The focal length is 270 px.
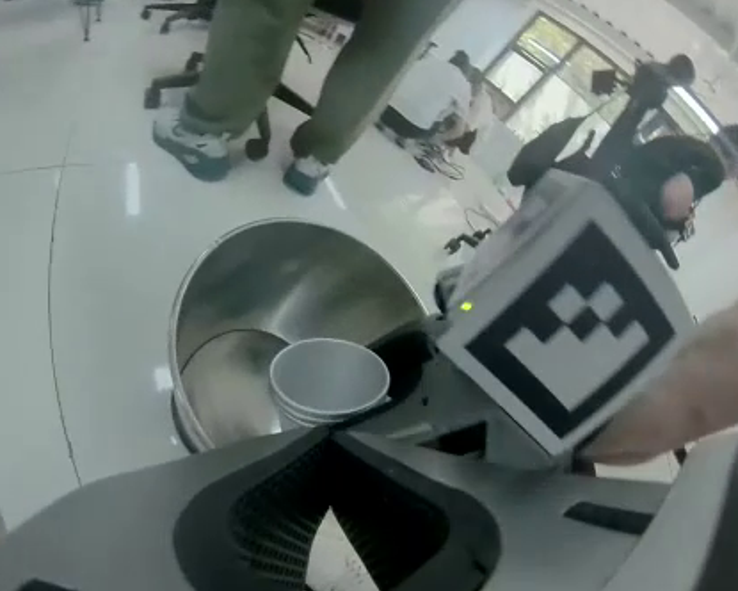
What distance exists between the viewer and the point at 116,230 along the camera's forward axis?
1.235 ft

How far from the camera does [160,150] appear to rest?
1.714ft

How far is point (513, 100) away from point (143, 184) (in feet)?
18.632

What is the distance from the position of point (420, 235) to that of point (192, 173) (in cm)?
82.2

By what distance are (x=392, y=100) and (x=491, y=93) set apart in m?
4.384

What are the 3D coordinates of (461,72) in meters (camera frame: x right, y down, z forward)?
(0.598, -1.346, 1.343)

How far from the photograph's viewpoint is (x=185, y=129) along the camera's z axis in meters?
0.488

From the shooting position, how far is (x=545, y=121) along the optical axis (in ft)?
12.504

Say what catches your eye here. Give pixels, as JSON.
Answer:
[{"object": "bin", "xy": [272, 282]}, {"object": "cups", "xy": [326, 381]}]

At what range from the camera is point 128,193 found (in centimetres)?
42.3

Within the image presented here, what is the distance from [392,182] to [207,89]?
0.892 metres

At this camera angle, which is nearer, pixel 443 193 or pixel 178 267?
pixel 178 267

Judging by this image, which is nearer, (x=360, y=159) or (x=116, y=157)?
(x=116, y=157)

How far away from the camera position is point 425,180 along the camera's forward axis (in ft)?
4.854

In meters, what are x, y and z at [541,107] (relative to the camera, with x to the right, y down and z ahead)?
(3.049, -3.175, 3.748)

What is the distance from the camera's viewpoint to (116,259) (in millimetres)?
358

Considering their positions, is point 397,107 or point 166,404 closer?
point 166,404

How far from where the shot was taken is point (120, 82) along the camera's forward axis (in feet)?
1.752
